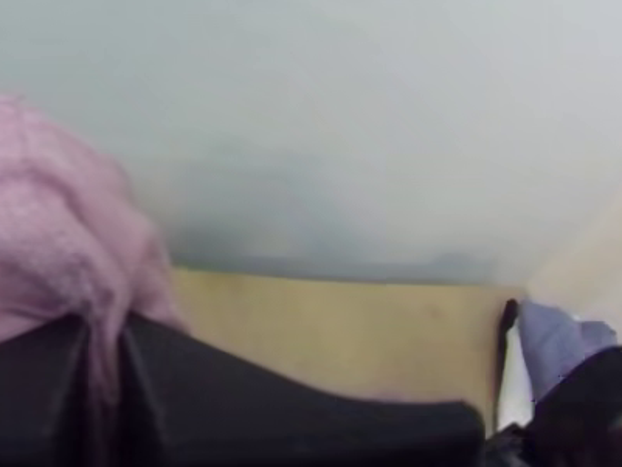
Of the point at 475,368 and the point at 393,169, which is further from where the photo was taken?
the point at 475,368

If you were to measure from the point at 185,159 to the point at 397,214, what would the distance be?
30.1cm

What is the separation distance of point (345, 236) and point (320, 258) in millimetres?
42

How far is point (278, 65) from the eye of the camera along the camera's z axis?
377 mm

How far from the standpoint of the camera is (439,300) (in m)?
0.694

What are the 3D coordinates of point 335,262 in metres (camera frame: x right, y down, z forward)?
(0.031, 0.036, 0.660)

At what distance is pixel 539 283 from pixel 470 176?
0.711 meters

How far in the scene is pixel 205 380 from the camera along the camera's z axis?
64mm

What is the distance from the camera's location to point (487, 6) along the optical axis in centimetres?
41.9

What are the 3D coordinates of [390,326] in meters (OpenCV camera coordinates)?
(0.094, 0.103, 0.599)

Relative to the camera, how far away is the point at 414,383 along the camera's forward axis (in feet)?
1.856

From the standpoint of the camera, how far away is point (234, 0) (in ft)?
1.041

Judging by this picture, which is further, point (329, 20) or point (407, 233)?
point (407, 233)

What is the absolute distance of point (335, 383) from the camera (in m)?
0.499

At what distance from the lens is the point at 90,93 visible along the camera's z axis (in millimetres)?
325

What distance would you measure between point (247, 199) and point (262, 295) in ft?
0.308

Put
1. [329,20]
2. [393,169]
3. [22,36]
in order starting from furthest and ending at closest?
[393,169] > [329,20] > [22,36]

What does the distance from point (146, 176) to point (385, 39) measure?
8.67 inches

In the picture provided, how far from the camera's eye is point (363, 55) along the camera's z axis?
0.404 metres

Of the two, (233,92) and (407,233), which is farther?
(407,233)

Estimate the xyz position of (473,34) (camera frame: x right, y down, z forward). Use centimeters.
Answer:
(15.6, -16.4, 44.0)

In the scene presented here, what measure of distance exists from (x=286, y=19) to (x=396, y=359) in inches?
14.69

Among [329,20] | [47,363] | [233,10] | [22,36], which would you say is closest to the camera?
[47,363]
